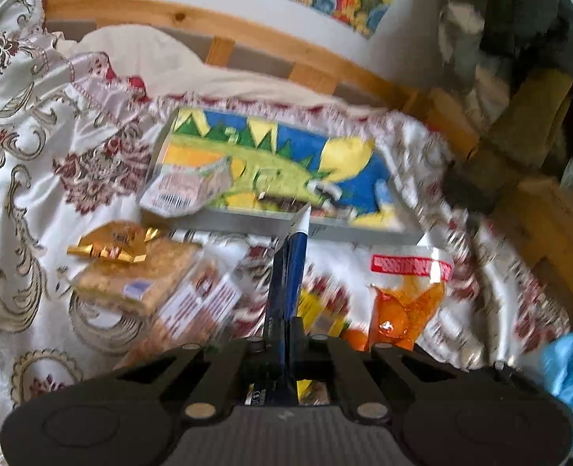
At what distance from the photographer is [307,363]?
0.094 metres

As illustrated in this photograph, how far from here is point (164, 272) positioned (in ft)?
0.671

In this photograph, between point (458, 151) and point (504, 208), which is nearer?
point (504, 208)

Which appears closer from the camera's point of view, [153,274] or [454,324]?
[153,274]

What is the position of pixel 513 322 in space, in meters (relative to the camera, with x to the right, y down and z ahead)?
(0.330, 0.123, 0.316)

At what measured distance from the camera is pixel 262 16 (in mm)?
535

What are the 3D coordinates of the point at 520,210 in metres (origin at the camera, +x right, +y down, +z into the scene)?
(0.465, -0.055, 0.445)

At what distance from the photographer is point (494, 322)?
1.021 ft

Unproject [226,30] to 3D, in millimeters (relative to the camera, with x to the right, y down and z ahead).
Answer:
(-124, -424, 495)

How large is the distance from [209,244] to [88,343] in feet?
0.520

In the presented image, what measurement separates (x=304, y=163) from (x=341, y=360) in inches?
16.52

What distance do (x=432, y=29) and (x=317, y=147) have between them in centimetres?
55.6

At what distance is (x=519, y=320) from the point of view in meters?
0.335

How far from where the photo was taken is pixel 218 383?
6.7 centimetres

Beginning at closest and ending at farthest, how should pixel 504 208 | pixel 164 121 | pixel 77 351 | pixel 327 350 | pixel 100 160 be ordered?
pixel 327 350 < pixel 77 351 < pixel 100 160 < pixel 164 121 < pixel 504 208

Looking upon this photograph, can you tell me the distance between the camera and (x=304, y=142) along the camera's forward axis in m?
0.504

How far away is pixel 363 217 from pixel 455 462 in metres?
0.389

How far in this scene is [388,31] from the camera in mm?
603

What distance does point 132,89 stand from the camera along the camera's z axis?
1.220 feet

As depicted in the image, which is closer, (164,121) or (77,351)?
(77,351)

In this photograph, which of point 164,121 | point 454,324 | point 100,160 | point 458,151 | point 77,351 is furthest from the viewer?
point 458,151

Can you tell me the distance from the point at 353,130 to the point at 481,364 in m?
0.483

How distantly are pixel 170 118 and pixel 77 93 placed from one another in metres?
0.169
